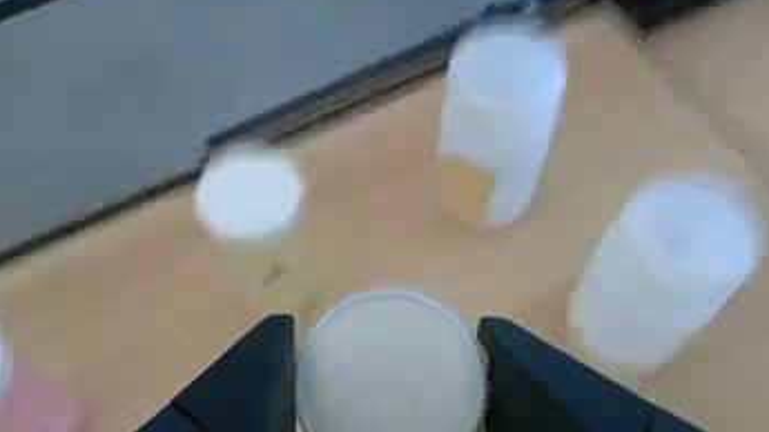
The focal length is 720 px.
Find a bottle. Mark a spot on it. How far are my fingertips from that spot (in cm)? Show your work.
Where the fingertips would meet: at (389, 362), depth ~ 11.0 cm
Bottle: at (507, 74), depth ~ 19.4 cm
Forward = object depth - fingertip depth = 19.4 - 11.0 = 8.4 cm
Right of the fingertips ~ 3.9 cm
Down from the fingertips ~ -6.3 cm
Straight-line distance = sqrt(forward**2 + right**2 + down**2) = sqrt(8.4**2 + 3.9**2 + (-6.3)**2) = 11.2 cm
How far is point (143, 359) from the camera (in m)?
0.226
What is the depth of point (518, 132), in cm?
19.9
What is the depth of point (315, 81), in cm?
143.9
